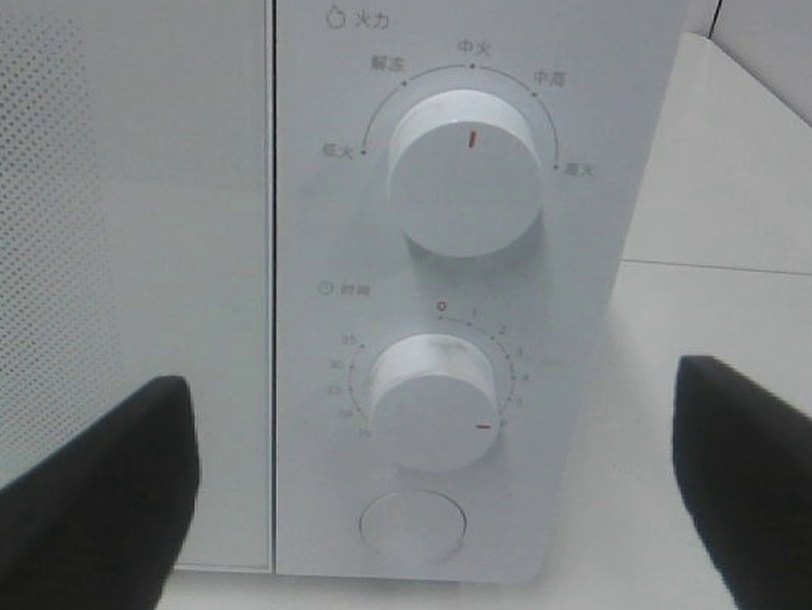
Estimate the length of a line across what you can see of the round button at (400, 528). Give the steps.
Actual span ≈ 3.5 cm
Endpoints: (361, 528), (464, 528)
Span in the image = 464 - 361 = 103 px
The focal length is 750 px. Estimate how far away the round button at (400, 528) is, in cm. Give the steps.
Distance from the camera = focal length · actual span / span in the image = 750 · 3.5 / 103 = 25.5 cm
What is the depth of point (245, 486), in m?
0.244
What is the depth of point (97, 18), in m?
0.171
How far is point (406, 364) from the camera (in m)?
0.207
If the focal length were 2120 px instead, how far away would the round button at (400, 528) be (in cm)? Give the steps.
Distance from the camera = focal length · actual span / span in the image = 2120 · 3.5 / 103 = 72.0 cm
